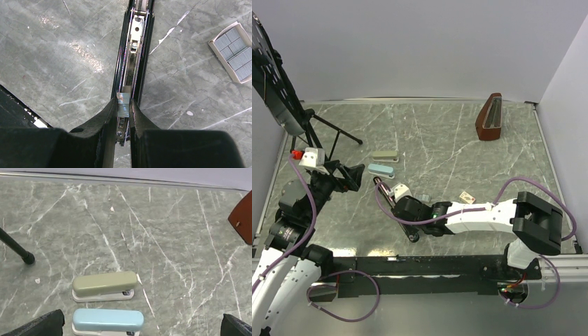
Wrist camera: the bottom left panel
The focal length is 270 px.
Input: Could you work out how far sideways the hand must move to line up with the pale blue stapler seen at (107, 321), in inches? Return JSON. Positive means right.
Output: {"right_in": -2.4}
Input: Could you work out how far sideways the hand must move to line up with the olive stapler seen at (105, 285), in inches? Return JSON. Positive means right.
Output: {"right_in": -2.8}
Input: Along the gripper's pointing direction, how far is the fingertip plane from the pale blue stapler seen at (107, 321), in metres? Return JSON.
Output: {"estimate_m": 0.131}
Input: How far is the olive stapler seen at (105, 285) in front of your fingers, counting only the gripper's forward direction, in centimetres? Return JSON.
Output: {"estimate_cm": 19.6}
